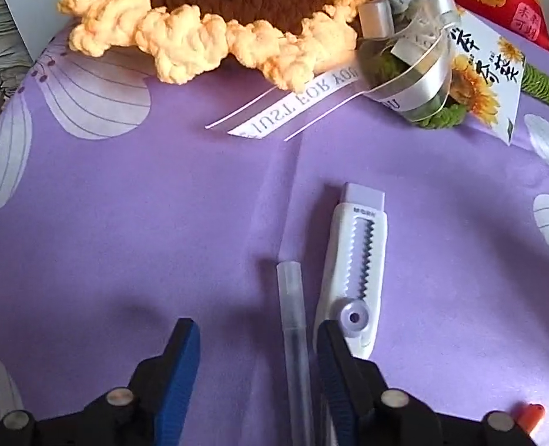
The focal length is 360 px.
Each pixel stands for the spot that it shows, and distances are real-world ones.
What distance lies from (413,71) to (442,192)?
0.216 feet

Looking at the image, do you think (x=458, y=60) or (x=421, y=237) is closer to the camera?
(x=421, y=237)

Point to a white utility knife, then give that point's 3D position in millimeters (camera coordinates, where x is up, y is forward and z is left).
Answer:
[354, 278], at (-22, 141, -32)

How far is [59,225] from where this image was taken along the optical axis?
5.88 inches

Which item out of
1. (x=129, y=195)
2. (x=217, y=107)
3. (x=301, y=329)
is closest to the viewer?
(x=301, y=329)

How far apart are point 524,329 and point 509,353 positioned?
0.018 meters

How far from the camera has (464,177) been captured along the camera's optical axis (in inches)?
7.32

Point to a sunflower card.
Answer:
(492, 84)

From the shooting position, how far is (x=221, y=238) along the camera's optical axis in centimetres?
15.6

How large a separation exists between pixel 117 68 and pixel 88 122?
43 mm

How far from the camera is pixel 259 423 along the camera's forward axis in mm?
126

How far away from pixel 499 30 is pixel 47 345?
0.427 metres

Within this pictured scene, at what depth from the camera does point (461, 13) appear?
0.208 m

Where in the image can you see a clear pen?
[301,413]

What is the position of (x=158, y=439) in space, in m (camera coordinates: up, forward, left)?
(-0.047, 0.065, 0.025)

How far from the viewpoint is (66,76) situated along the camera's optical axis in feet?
0.613

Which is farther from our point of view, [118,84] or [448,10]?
[118,84]

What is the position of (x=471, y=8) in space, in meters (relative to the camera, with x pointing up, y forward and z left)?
(0.242, 0.307, -0.221)

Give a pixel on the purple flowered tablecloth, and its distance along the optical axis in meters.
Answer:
(122, 231), 0.152 meters

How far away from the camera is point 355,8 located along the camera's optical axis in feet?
0.601

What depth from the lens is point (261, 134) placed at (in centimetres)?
16.5
